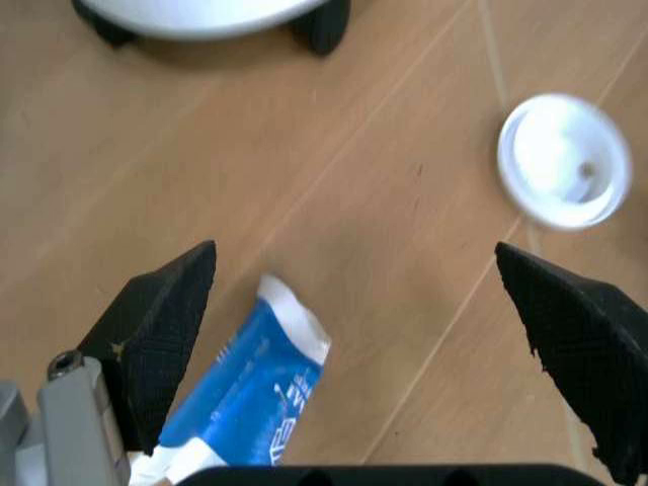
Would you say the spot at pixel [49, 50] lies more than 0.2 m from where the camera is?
yes
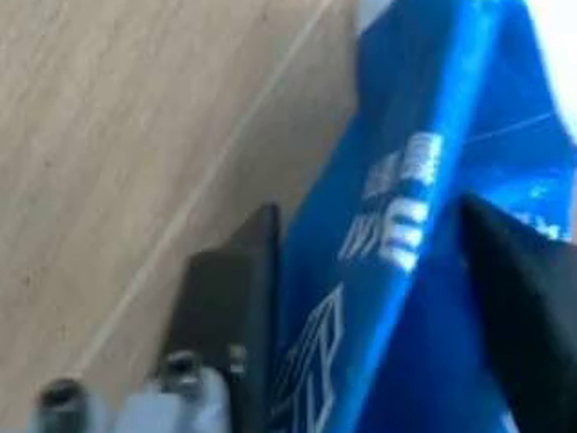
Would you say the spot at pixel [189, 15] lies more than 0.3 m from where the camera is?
no
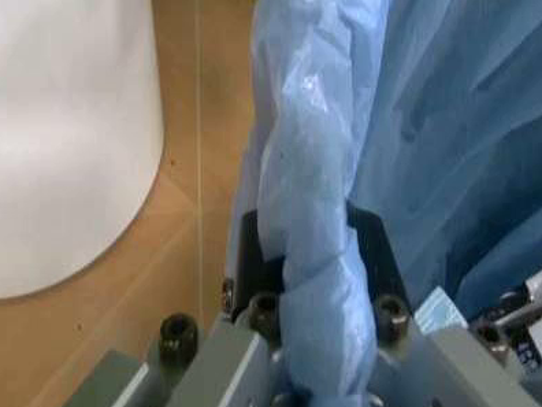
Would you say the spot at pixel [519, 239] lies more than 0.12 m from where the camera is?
yes
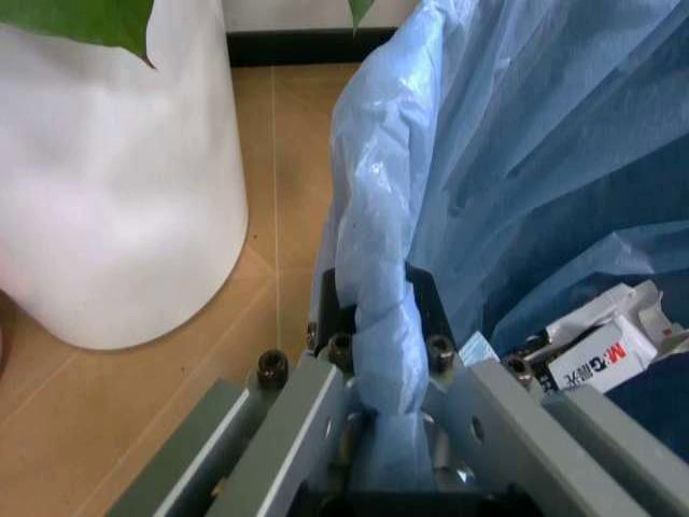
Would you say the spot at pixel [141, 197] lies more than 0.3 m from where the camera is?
yes
